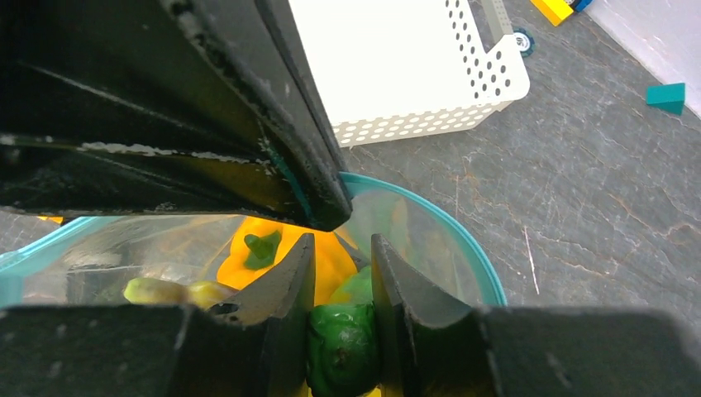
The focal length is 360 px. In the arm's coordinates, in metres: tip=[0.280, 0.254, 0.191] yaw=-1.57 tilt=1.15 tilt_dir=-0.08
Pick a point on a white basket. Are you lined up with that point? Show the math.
White basket: at (410, 80)
Going straight down, the gripper lands at: (314, 268)
Offset right in the image: about 0.100 m
Offset up in the image: about 0.203 m
Image right, in the arm's axes = (cos(yaw), sin(yaw)) = (cos(-1.57), sin(-1.57)) = (0.001, -1.000)
Image up, in the arm's axes = (-sin(yaw), cos(yaw)) = (1.000, 0.001)
Move = offset right * image right + offset up * image up = 0.100 * (0.001, -1.000) + 0.203 * (1.000, 0.001) = (0.203, -0.100) m
Goal = tip + move = (0.280, 0.254) + (0.203, -0.100) = (0.483, 0.154) m
Length of the move = sqrt(0.203^2 + (-0.100)^2) = 0.226 m
Lined up (within 0.02 m)? 0.226 >= 0.02, so no
